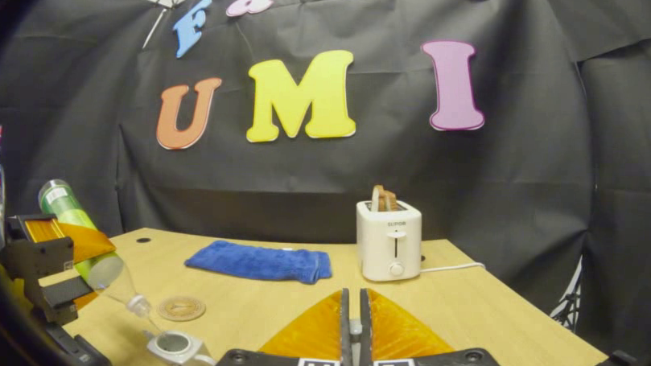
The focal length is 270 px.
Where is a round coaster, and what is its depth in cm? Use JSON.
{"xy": [181, 307], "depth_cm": 37.0}
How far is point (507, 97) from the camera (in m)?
0.611
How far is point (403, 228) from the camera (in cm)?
50.6
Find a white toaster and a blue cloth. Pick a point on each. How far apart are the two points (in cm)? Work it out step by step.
White toaster: pixel (389, 231), depth ≈ 50.8 cm
Blue cloth: pixel (256, 263), depth ≈ 60.7 cm
Gap across the image ≈ 32.8 cm
Depth gap = 60.7 - 50.8 = 9.9 cm
Distance = √(gap across the image² + depth gap²) = √(32.8² + 9.9²) = 34.3 cm
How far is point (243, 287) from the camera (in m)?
0.498
